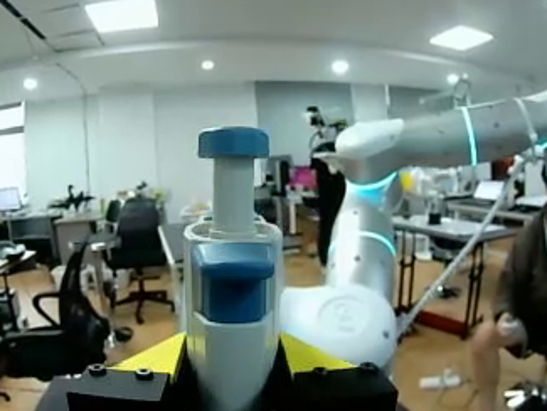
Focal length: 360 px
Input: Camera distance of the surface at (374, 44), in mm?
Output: Looks like 4074 millimetres.
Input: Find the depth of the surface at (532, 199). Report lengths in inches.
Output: 111.7 inches from the camera.
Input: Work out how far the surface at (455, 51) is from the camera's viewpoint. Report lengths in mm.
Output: Looks like 4248 millimetres.
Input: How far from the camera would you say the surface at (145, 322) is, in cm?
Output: The camera is 265.3 centimetres from the surface at (145, 322).
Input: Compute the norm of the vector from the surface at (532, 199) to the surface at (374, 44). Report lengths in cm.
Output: I'd say 262.5 centimetres.
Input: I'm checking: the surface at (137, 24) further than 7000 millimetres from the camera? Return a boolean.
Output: False
